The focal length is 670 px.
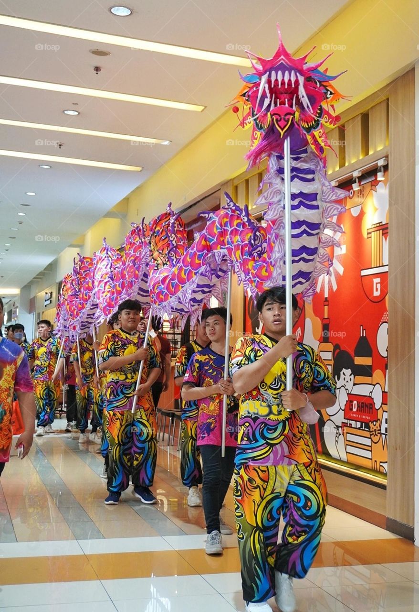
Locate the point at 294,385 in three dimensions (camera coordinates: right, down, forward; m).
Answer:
(0.40, 0.37, 3.11)

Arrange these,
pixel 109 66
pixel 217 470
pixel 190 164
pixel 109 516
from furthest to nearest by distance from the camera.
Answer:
pixel 190 164 > pixel 109 66 > pixel 109 516 > pixel 217 470

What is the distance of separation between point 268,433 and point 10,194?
9141 mm

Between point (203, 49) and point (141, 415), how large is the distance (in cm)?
316

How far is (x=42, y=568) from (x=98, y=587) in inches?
17.7

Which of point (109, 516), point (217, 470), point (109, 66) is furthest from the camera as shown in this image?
point (109, 66)

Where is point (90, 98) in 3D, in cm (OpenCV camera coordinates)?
(-123, -214, 688)

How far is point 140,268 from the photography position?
19.2ft

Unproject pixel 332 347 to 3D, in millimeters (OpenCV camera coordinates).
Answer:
(1057, 359, 5723)

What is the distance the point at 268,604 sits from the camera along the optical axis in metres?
3.22

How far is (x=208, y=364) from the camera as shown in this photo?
175 inches

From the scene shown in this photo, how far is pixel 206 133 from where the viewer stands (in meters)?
8.21

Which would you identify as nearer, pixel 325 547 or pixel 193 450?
pixel 325 547

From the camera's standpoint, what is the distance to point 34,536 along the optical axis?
434 cm

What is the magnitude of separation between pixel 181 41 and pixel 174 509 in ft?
12.7

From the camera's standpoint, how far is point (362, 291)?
5.34 meters

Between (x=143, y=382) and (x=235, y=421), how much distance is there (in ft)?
4.24

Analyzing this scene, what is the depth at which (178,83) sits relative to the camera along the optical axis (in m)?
6.50

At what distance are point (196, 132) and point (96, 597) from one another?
5726 mm

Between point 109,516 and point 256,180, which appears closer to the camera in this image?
point 109,516

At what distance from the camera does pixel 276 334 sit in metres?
3.13

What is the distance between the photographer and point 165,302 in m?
5.04

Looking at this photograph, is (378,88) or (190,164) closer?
(378,88)
